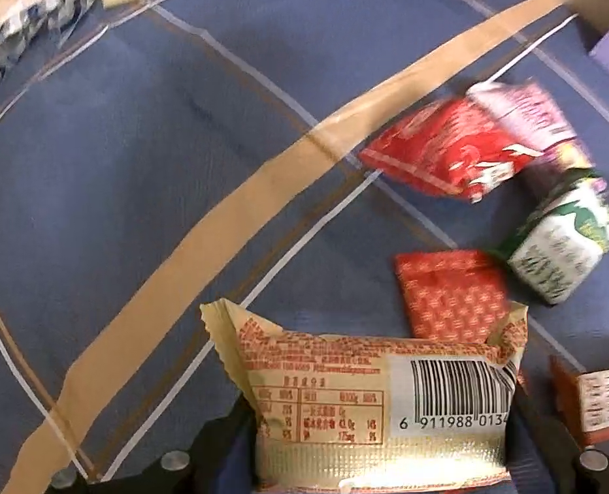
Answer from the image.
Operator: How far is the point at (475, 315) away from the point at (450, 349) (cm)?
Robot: 10.3
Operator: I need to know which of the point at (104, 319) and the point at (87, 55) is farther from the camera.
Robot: point at (87, 55)
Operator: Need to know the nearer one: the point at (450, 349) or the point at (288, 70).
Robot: point at (450, 349)
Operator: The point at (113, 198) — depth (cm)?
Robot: 20.5
